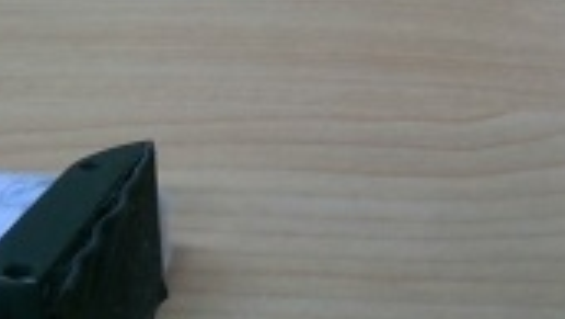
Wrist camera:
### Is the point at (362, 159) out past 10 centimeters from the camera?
Yep.

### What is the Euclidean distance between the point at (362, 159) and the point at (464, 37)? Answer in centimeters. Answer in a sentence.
The actual distance between the point at (362, 159) and the point at (464, 37) is close to 5.4 centimeters.

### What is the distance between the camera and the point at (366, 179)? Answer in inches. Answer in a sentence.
The range from the camera to the point at (366, 179) is 7.0 inches.

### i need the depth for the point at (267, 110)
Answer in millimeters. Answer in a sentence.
Seen from the camera, the point at (267, 110) lies at a depth of 200 millimeters.

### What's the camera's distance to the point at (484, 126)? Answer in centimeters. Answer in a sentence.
Looking through the camera, the point at (484, 126) is about 18.2 centimeters away.

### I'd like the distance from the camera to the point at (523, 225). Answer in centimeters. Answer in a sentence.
Relative to the camera, the point at (523, 225) sits at a depth of 16.1 centimeters.

